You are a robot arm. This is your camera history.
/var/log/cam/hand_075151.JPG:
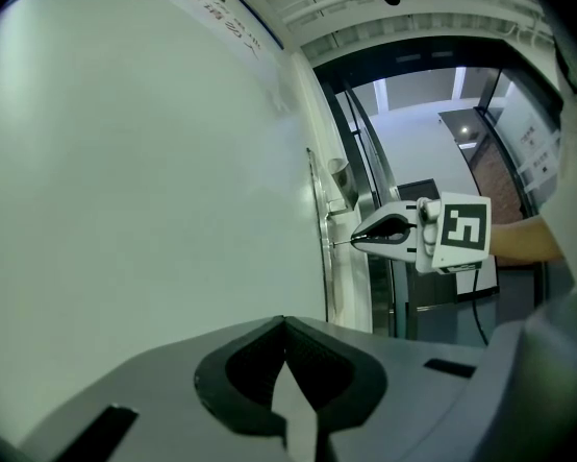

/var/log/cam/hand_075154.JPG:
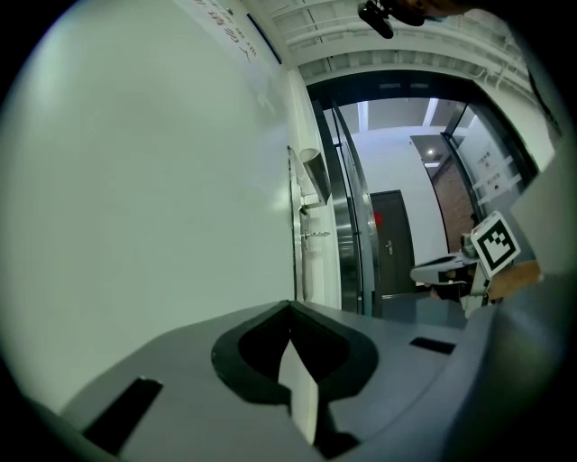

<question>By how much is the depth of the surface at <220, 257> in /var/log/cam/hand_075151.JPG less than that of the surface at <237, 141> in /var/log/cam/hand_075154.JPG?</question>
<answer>3.6cm</answer>
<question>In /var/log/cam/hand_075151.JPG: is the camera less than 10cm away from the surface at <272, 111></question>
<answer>no</answer>
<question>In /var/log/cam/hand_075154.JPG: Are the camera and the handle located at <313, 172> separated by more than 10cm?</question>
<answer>yes</answer>
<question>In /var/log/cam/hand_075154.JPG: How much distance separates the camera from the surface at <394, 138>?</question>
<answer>roughly 280.1cm</answer>
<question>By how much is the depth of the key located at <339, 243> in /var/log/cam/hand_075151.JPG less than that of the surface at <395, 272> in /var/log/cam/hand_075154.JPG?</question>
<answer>209.1cm</answer>
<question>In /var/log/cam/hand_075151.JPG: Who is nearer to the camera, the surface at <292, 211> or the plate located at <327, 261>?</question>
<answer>the surface at <292, 211></answer>
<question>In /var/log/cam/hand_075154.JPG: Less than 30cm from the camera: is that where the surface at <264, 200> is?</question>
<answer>yes</answer>
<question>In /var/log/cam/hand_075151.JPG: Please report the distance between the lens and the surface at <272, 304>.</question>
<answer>roughly 12.9cm</answer>
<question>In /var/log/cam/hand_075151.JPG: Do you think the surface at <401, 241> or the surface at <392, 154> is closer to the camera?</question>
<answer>the surface at <401, 241></answer>
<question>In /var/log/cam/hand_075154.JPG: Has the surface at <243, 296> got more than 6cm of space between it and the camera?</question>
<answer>yes</answer>
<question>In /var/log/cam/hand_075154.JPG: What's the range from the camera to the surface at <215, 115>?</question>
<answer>roughly 10.1cm</answer>
